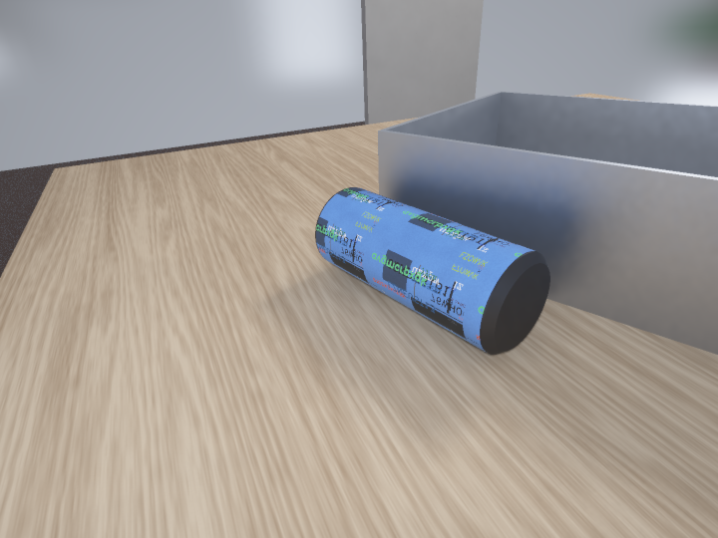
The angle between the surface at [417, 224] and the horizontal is 15°.
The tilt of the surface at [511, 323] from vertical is 0°.
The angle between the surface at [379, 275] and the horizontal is 86°.
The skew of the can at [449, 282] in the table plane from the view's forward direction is 39°.
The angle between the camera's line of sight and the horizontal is 30°.
